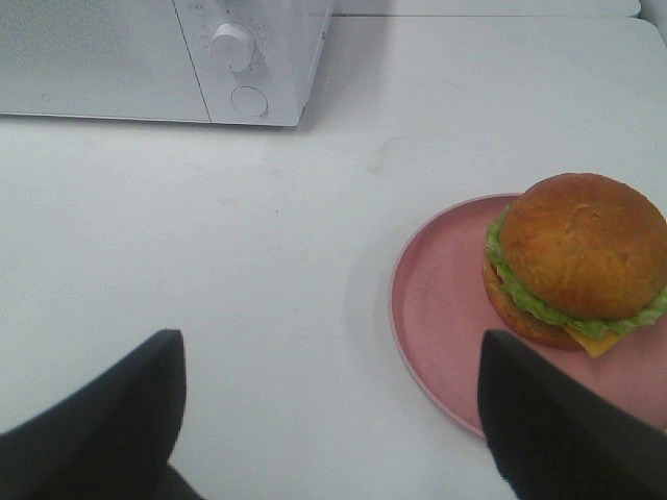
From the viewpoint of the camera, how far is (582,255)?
30.8 cm

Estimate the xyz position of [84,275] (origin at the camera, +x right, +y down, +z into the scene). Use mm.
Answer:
(-209, 39, 440)

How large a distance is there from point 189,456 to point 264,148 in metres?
0.299

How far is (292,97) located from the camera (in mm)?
498

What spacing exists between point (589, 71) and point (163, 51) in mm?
447

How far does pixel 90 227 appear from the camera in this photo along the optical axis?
1.555 feet

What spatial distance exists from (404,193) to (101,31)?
31.0cm

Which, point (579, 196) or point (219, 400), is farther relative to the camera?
point (219, 400)

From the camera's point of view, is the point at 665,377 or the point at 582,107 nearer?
the point at 665,377

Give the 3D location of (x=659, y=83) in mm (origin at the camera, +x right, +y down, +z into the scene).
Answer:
(343, -154, 554)

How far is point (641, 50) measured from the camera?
0.596m

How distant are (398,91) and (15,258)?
1.342 ft

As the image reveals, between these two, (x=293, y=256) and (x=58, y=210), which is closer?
(x=293, y=256)

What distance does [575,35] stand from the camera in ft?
2.042

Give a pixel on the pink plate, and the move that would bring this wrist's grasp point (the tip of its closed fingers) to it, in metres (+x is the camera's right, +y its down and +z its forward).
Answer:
[443,302], offset (0.083, 0.024, 0.273)

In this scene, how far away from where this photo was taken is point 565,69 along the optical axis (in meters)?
0.582

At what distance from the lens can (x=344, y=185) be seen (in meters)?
0.487

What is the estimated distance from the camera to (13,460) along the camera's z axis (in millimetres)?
66
